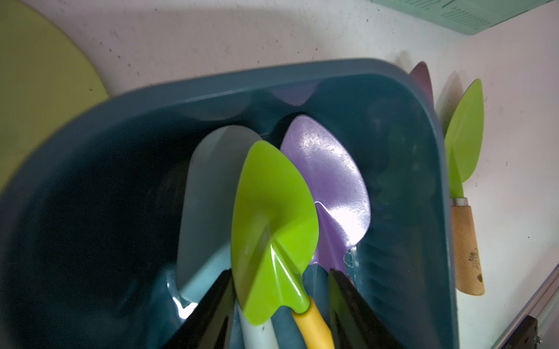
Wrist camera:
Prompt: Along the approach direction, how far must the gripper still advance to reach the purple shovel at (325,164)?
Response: Looks like 6.1 cm.

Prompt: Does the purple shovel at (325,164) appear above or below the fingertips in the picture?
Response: The purple shovel at (325,164) appears above the fingertips in the picture.

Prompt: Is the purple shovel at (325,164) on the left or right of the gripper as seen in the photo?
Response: Going by the photo, right.

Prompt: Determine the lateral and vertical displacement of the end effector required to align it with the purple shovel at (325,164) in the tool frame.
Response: Shift 3.1 cm right and 3.1 cm up.

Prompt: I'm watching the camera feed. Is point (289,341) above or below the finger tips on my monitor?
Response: Point (289,341) appears below the finger tips in the image.

